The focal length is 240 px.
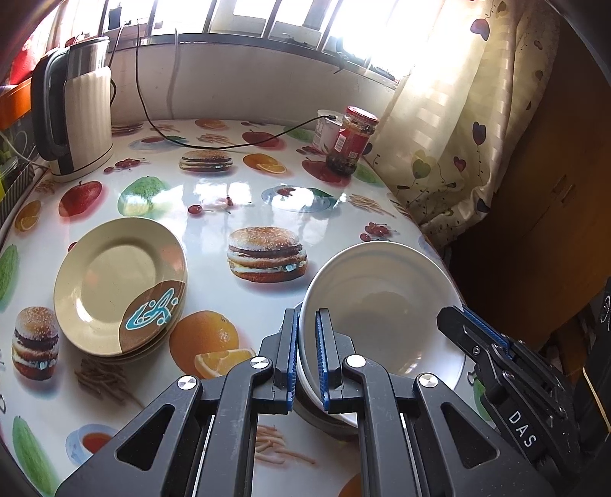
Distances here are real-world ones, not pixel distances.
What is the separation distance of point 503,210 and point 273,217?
95.4 centimetres

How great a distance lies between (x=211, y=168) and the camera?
34.5cm

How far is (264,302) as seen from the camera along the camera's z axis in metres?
0.232

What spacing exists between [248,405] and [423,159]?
616 millimetres

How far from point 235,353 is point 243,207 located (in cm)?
19.5

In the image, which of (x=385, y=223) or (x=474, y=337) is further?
(x=385, y=223)

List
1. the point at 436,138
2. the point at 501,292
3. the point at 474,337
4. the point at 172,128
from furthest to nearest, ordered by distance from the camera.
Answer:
the point at 501,292
the point at 436,138
the point at 172,128
the point at 474,337

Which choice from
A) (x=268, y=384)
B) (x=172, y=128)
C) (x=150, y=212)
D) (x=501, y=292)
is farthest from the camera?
(x=501, y=292)

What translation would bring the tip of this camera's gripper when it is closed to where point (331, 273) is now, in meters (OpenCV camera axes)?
(0.016, -0.025, 0.005)

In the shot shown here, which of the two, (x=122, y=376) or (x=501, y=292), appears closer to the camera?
(x=122, y=376)

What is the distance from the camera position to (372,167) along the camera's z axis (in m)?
0.591

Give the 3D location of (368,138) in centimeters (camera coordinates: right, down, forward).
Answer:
(12.4, -22.7, 39.7)

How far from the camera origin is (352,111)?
0.361 meters

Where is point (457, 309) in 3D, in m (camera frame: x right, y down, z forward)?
(0.101, 0.035, 0.128)

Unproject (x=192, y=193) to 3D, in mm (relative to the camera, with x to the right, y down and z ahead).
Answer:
(-157, -89, 297)

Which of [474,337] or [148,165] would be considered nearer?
[474,337]

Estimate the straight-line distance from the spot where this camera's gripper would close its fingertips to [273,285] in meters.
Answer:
0.122

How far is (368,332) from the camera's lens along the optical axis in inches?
6.11

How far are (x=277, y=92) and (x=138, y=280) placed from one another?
0.534 m

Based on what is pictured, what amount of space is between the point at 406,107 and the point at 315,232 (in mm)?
450

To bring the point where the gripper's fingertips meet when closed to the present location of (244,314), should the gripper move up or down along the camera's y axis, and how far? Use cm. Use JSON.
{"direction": "down", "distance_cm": 2.2}

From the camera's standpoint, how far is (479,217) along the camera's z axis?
1.746 ft

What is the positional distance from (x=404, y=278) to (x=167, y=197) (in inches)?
11.99

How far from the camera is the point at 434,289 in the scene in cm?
14.7

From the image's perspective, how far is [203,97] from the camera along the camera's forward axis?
1.415ft

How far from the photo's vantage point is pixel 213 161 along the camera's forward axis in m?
0.360

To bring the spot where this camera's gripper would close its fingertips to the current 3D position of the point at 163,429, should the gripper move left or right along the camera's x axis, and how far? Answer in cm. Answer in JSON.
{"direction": "left", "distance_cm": 4.4}
